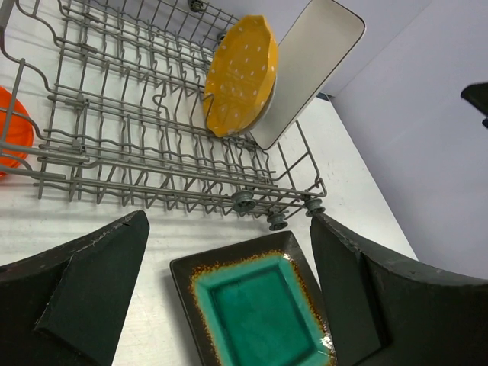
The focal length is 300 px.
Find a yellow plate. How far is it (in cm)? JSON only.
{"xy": [241, 75], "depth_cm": 48.2}
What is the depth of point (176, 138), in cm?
47.7
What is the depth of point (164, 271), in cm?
35.4
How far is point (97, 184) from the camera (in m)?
0.317
